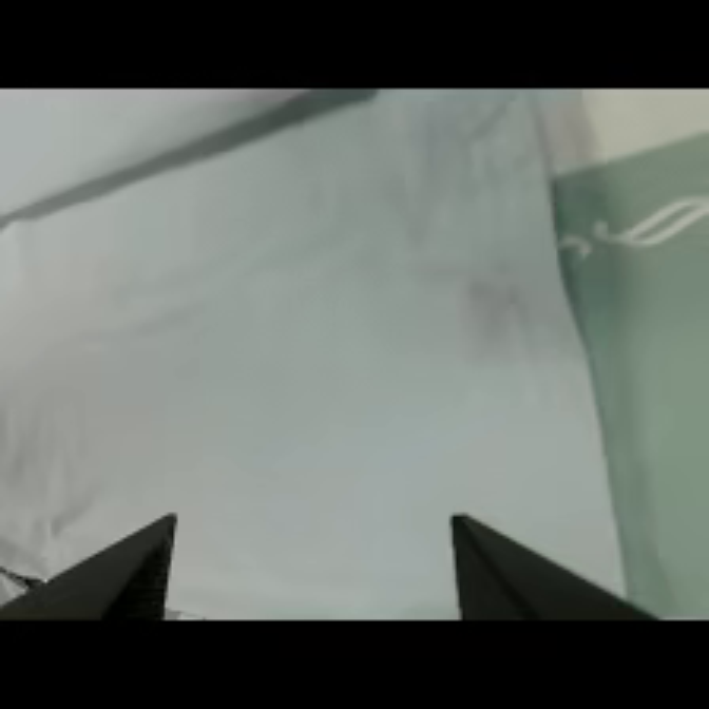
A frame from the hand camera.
Q1. Compute the depth of the spot at pixel (314, 264) in camera coordinates. A rough figure will do.
A1. 26 cm

Q2. What is the distance between the camera and the spot at pixel (359, 302)? A rough figure will do.
A2. 25 cm

Q3. The spot at pixel (514, 466) is how far from the spot at pixel (606, 159)? A rough figure will do.
A3. 10 cm

Q4. the spot at pixel (289, 517) further from lens than the spot at pixel (606, 159)
A4. yes

Q5. What's the depth of the spot at pixel (517, 305) in this frame? A rough figure will do.
A5. 22 cm

